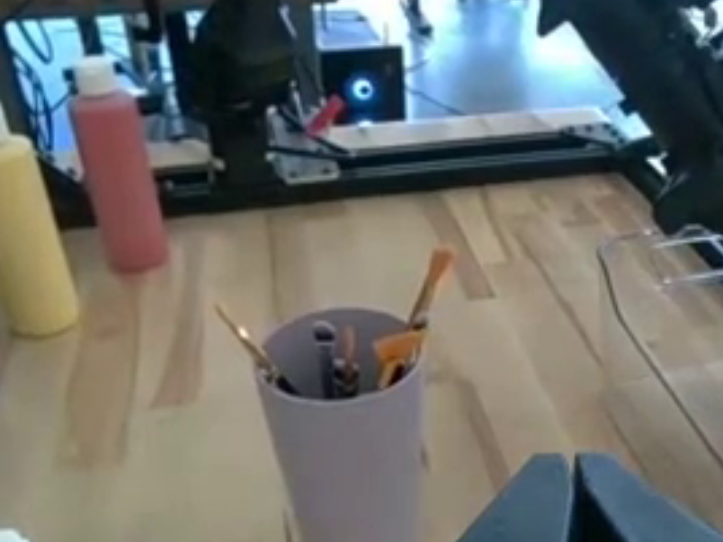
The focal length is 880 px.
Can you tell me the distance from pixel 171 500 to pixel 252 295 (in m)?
0.224

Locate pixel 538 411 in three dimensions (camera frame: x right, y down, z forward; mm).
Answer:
(114, 90, 549)

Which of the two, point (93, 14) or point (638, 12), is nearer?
point (638, 12)

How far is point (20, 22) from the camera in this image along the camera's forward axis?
1767 millimetres

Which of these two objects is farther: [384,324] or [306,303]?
[306,303]

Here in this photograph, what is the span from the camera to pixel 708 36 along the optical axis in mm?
485

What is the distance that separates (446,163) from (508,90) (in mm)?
2625

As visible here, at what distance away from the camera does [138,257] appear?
2.440 ft

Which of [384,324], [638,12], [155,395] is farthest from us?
[155,395]

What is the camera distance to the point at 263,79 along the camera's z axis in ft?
2.514

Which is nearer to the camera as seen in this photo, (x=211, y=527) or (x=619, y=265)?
(x=211, y=527)

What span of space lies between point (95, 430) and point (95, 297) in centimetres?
16.8

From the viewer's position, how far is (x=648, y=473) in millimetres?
490

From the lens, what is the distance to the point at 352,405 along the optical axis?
1.202 ft

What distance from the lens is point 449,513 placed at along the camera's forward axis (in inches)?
18.83

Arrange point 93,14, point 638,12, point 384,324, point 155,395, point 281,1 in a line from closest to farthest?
1. point 384,324
2. point 638,12
3. point 155,395
4. point 281,1
5. point 93,14

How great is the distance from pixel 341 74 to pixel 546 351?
1.969 meters

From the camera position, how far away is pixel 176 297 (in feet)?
2.316

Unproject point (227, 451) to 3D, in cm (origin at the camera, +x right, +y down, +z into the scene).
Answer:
(-7.9, 11.0, 54.3)

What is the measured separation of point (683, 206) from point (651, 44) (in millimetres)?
91

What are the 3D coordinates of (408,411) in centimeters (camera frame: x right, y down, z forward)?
(2.2, 6.2, 38.5)

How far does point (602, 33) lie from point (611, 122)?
435mm

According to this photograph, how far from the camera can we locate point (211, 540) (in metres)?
0.479
